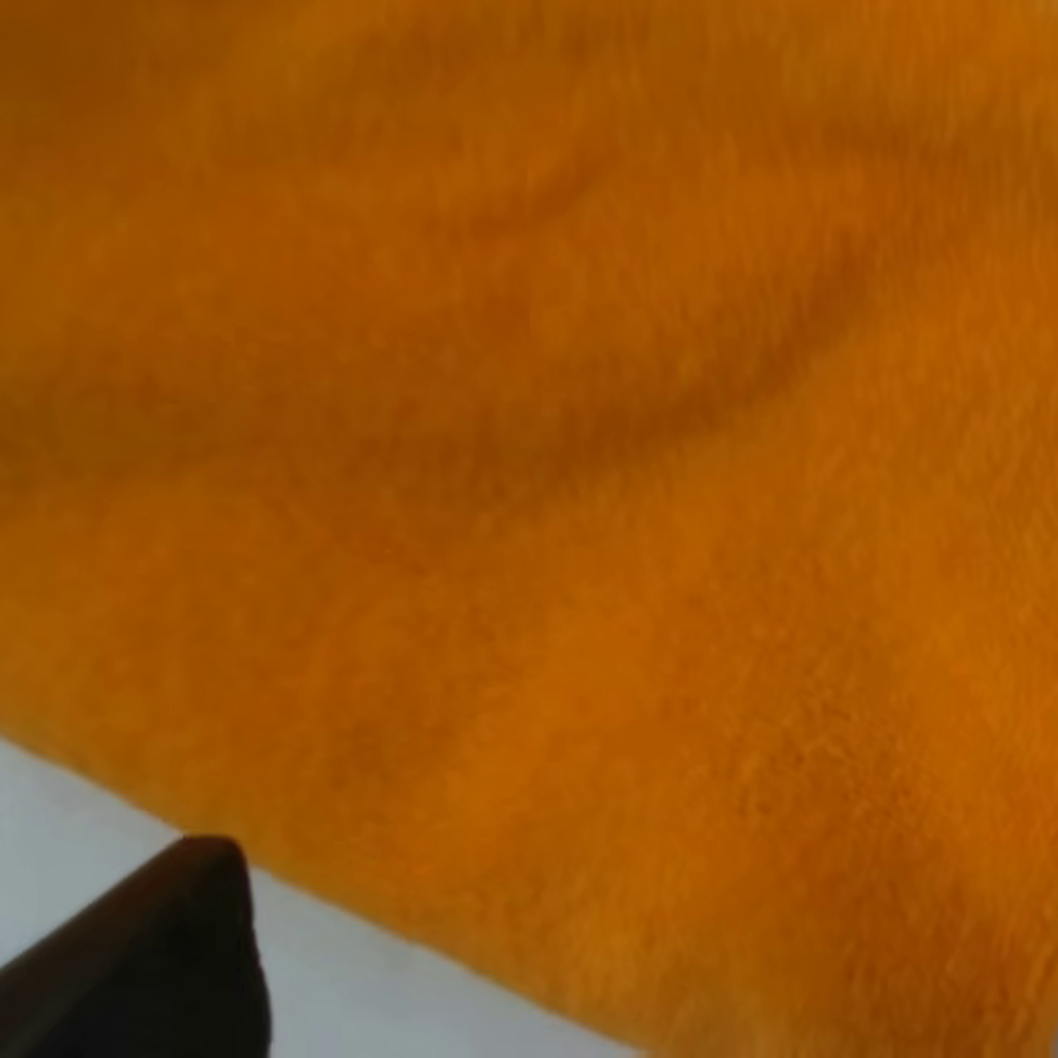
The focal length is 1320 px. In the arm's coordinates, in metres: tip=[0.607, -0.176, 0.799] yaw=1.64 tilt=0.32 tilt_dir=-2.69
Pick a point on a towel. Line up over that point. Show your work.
Towel: pixel (653, 441)
Where the gripper would land: (777, 720)
Offset right in the picture ≈ -0.018 m
Offset up in the picture ≈ 0.037 m
Picture right, in the arm's axes = (cos(yaw), sin(yaw)) = (cos(1.64), sin(1.64)) = (-0.069, 0.998)
Picture up, in the arm's axes = (-sin(yaw), cos(yaw)) = (-0.998, -0.069)
Move = offset right × picture right + offset up × picture up = -0.018 × (-0.069, 0.998) + 0.037 × (-0.998, -0.069) = (-0.036, -0.021) m
New position = tip + move = (0.607, -0.176) + (-0.036, -0.021) = (0.571, -0.197) m
Distance to move = √((-0.036)² + (-0.021)²) = 0.042 m
Already lined up (within 0.02 m)? 0.042 ≥ 0.02, so no
